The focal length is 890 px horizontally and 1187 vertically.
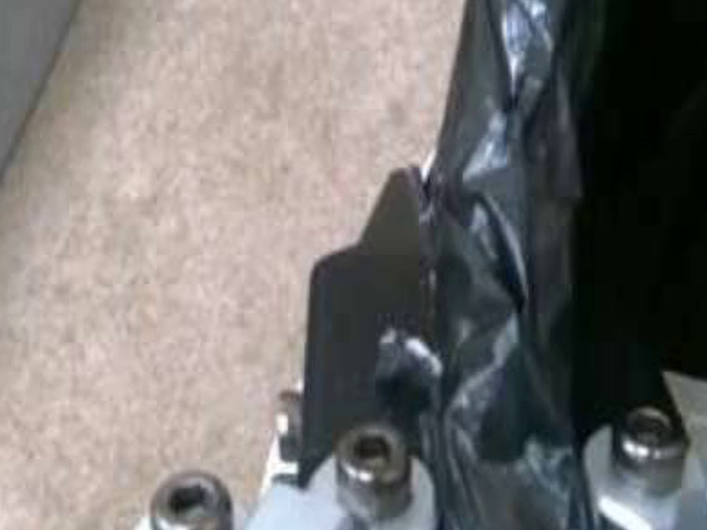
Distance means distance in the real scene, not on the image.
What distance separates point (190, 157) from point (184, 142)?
0.041 feet

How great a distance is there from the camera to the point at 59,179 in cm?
59.4

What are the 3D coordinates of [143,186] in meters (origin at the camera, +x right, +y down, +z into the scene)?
(-0.136, -0.037, 0.573)

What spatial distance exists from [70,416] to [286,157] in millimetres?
173

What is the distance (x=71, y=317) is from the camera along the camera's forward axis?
541mm

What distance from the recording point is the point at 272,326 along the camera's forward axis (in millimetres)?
503

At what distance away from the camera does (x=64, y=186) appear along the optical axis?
1.936ft

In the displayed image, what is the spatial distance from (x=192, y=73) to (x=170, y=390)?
0.185m

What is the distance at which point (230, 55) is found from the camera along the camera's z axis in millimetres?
607

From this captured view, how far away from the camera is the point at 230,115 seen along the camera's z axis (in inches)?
22.92

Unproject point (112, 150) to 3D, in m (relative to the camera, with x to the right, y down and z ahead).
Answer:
(-0.162, -0.057, 0.595)

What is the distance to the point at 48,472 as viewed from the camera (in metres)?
0.496

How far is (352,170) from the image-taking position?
21.17 inches

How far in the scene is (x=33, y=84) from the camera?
625 millimetres

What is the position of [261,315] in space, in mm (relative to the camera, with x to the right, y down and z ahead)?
(-53, 22, 508)
